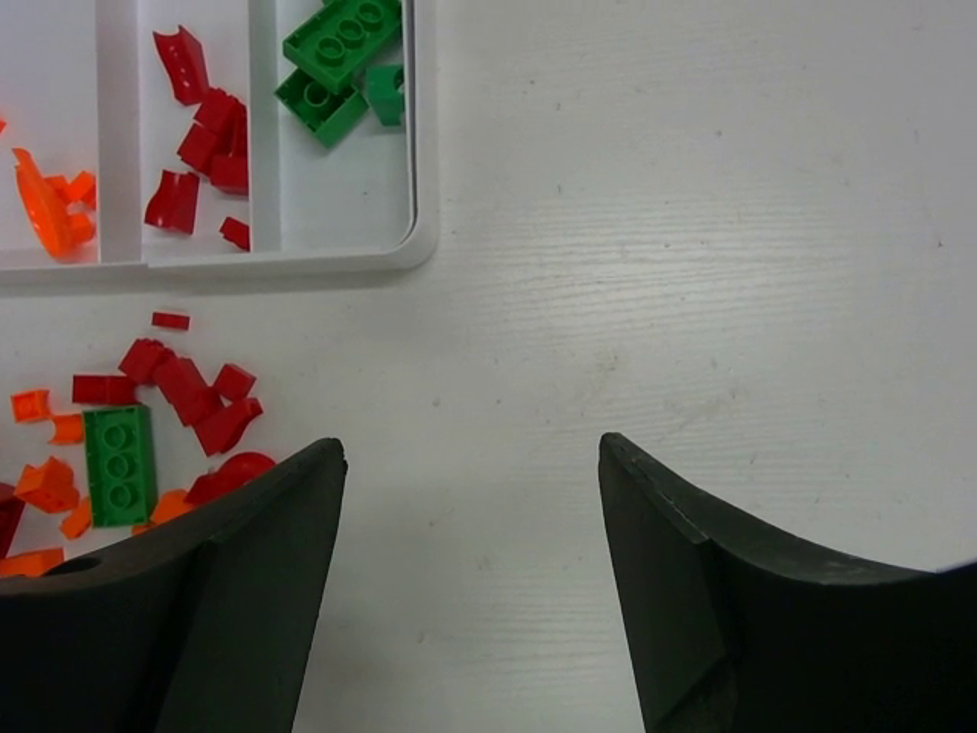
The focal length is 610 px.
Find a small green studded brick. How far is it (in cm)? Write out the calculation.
Position in the image: (330, 115)
Opposite edges: (294, 72), (351, 129)
Span in the image = √((351 − 294)² + (129 − 72)²) = 81 px
Actual span ≈ 3.8 cm
Distance = focal length × actual span ÷ span in the image = 610 × 3.8 ÷ 81 = 28.6 cm
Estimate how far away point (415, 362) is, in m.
0.32
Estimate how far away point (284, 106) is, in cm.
29.8
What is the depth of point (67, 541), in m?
0.33
